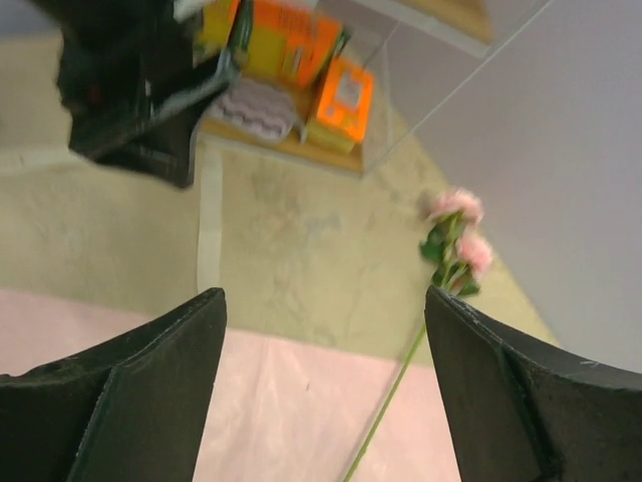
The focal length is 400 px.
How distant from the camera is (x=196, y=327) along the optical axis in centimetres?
11.3

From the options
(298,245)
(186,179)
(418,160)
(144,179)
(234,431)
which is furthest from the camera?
(418,160)

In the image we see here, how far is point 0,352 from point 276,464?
0.266m

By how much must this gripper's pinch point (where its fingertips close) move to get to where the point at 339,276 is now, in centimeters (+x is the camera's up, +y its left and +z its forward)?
(-2.0, -1.5, 35.9)

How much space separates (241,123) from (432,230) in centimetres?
32.1

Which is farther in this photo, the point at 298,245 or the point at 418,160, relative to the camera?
the point at 418,160

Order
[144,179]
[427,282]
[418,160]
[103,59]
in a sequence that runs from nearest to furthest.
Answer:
[103,59]
[144,179]
[427,282]
[418,160]

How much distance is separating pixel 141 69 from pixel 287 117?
13.11 inches

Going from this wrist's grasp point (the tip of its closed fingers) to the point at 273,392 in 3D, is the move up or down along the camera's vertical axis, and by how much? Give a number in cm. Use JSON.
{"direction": "down", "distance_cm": 13.4}

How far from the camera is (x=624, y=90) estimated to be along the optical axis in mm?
454

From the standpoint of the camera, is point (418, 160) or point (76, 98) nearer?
point (76, 98)

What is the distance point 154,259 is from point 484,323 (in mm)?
380

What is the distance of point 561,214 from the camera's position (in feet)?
1.864

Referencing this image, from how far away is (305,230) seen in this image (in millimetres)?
510

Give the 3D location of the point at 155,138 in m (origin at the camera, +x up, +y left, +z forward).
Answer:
(0.063, 0.101, 0.228)

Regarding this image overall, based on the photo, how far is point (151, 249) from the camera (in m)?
0.414

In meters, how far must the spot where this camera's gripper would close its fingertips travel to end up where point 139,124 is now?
0.134

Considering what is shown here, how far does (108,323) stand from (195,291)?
0.086 metres

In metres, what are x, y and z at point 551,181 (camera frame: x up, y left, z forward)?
(0.094, -0.316, 0.557)

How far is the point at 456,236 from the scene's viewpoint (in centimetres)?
58.2

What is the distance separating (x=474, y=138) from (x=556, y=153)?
11.9cm

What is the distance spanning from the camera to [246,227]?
47.2 centimetres

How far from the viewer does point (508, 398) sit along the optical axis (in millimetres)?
80

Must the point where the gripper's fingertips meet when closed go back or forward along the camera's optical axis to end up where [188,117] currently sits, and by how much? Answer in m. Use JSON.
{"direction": "forward", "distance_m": 0.068}

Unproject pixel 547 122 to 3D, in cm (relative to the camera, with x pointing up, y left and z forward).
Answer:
(16.9, -29.4, 52.6)

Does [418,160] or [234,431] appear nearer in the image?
[234,431]

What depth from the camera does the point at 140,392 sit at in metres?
0.081
